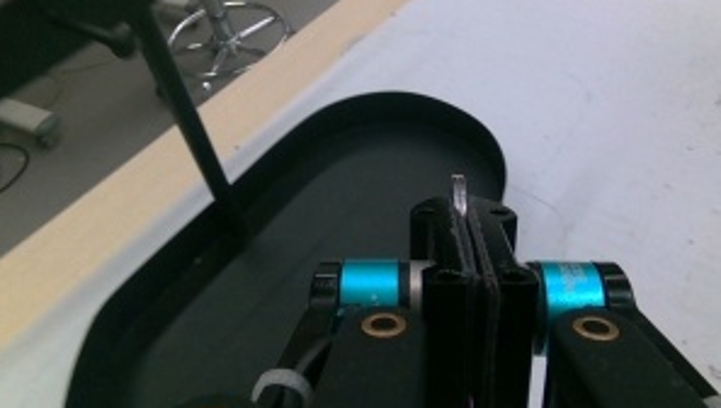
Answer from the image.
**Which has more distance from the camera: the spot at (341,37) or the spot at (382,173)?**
the spot at (341,37)

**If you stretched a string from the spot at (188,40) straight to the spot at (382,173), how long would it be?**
142.0 cm

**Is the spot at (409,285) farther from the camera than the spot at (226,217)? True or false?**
false

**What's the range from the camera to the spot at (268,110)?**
44.8 cm

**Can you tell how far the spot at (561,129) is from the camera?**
37.5 cm

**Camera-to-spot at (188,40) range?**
160.9 cm

